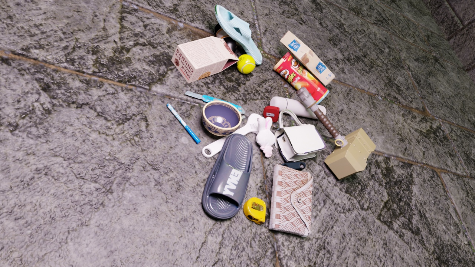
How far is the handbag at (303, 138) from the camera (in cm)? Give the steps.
Opposite edges: (289, 110), (289, 161)
Actual size parallel to the image plane ≈ 16.7 cm
Apparent size = 161 − 110 = 51 px
Focal length ≈ 340 px
Depth = focal length × actual size ÷ apparent size = 340 × 16.7 ÷ 51 = 111.3 cm
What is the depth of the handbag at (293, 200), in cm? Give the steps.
Opposite edges: (294, 169), (289, 233)
Actual size parallel to the image plane ≈ 17.8 cm
Apparent size = √((294 − 289)² + (233 − 169)²) = 64 px
Depth = focal length × actual size ÷ apparent size = 340 × 17.8 ÷ 64 = 94.6 cm
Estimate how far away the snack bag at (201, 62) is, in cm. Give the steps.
Opposite edges: (175, 66), (230, 48)
Actual size parallel to the image plane ≈ 18.4 cm
Apparent size = √((230 − 175)² + (66 − 48)²) = 58 px
Depth = focal length × actual size ÷ apparent size = 340 × 18.4 ÷ 58 = 107.9 cm
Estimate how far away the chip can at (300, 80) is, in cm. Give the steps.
Opposite edges: (280, 60), (322, 100)
Actual size parallel to the image plane ≈ 22.0 cm
Apparent size = √((322 − 280)² + (100 − 60)²) = 58 px
Depth = focal length × actual size ÷ apparent size = 340 × 22.0 ÷ 58 = 129.0 cm
